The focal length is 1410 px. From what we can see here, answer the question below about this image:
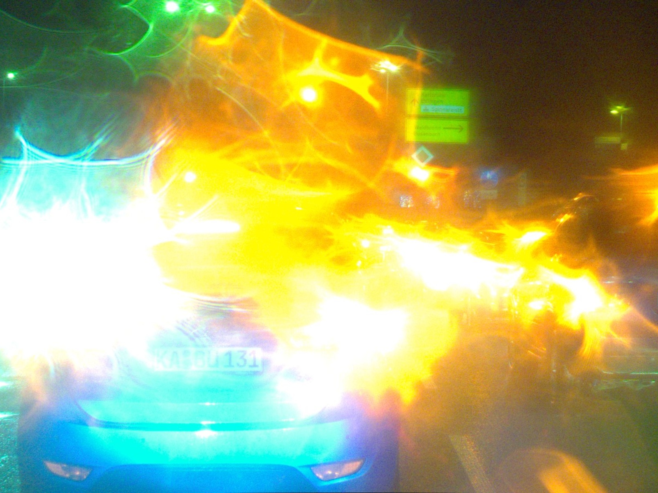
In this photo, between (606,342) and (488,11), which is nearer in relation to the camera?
(606,342)

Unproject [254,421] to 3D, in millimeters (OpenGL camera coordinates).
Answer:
(-323, -753, -6095)

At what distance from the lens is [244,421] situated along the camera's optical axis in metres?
6.10

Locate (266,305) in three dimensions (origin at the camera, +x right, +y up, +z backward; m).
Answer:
(-0.27, -0.25, -6.12)

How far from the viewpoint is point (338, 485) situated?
6091mm

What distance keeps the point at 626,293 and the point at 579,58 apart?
40630mm

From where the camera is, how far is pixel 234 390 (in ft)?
20.0

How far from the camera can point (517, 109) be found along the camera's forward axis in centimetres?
5006

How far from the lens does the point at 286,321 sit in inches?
241

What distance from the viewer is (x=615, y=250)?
10292 millimetres

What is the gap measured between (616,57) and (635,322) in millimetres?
39984

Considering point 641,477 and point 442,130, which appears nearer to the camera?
point 641,477

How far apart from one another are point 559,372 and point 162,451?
566cm

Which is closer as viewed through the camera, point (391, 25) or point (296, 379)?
point (296, 379)

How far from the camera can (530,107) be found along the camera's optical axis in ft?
151

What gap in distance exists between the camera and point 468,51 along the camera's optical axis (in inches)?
1970

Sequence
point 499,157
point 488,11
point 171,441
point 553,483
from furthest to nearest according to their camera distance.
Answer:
point 488,11
point 499,157
point 553,483
point 171,441

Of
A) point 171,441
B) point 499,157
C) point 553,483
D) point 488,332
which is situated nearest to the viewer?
point 171,441

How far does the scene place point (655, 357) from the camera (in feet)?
33.4

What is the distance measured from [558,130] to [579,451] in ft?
123

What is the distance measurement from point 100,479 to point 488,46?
1780 inches

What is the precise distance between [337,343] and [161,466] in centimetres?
92

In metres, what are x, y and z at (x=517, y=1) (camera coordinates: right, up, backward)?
(6.65, 8.58, -49.59)
